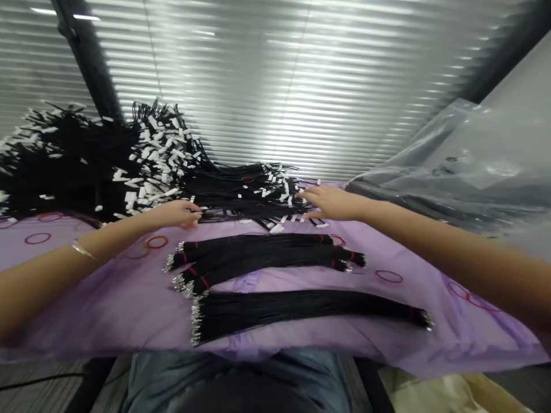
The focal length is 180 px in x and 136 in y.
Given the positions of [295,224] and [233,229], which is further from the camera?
[295,224]

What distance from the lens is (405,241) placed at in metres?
0.280

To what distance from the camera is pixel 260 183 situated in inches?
20.99

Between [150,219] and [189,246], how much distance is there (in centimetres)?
9.9

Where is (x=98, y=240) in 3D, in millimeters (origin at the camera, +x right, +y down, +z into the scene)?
(-220, 56, 191)

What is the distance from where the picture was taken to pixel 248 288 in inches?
10.54

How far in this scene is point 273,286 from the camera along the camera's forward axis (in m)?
0.290

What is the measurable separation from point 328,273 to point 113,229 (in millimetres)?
349

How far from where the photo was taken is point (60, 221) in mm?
309

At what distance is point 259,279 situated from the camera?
0.294 meters

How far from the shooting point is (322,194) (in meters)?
0.371

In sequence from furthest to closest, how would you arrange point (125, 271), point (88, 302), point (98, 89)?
point (98, 89)
point (125, 271)
point (88, 302)

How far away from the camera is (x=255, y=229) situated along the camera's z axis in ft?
1.335

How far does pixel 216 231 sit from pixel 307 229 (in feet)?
0.686

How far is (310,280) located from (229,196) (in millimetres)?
317

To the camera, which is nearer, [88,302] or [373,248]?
[88,302]

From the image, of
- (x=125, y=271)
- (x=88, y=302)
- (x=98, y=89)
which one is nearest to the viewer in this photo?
(x=88, y=302)

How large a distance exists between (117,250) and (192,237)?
140mm

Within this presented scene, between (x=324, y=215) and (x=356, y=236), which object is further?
(x=356, y=236)

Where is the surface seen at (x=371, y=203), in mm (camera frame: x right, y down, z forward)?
(141, -6, 303)

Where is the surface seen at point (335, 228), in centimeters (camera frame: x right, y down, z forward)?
(13.9, 6.8, 46.3)

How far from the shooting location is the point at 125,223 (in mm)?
214

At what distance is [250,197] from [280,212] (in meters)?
0.101
